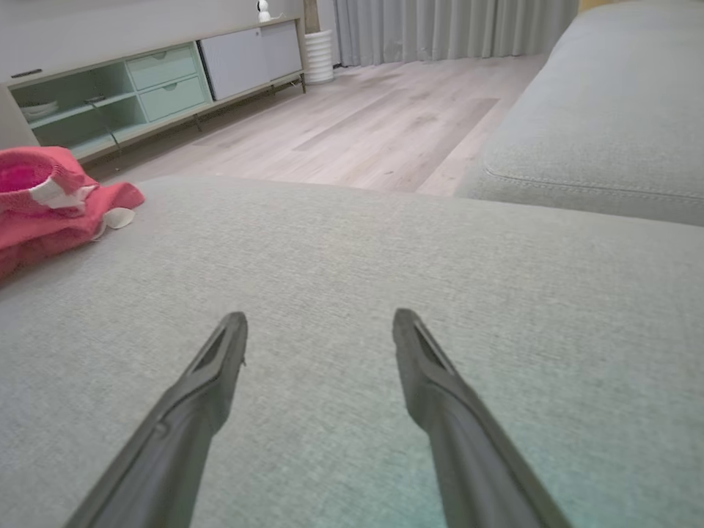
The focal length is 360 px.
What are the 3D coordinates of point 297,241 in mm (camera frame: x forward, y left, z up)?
(260, 40, 16)

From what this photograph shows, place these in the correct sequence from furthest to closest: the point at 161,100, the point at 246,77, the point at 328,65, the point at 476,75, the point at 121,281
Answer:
the point at 328,65 → the point at 476,75 → the point at 246,77 → the point at 161,100 → the point at 121,281

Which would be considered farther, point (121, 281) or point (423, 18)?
point (423, 18)

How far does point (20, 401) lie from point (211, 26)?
2.853m

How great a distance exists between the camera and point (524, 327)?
168mm

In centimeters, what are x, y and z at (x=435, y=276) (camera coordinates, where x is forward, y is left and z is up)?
(20.8, -4.6, -0.7)

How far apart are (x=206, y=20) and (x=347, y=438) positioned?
2.918 metres

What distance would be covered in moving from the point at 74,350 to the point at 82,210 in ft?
0.538

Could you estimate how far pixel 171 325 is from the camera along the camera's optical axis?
196 mm

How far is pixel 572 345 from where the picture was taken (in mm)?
157

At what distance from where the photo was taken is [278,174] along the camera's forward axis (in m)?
1.489

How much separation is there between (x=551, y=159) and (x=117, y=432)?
18.62 inches

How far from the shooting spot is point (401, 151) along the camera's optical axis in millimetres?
1536

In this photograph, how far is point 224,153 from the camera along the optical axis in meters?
1.837

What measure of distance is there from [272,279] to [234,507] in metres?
0.130

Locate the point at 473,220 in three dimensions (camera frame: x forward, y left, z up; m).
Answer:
(0.269, -0.085, 0.030)

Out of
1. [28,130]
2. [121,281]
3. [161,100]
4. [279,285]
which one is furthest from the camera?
[161,100]

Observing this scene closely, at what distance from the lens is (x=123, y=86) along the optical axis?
5.696 feet

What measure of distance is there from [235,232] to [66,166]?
0.148m

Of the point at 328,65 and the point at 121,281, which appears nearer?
the point at 121,281

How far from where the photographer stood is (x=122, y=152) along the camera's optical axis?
2.071 metres

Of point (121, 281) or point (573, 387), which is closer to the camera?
point (573, 387)

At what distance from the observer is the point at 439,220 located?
273 mm
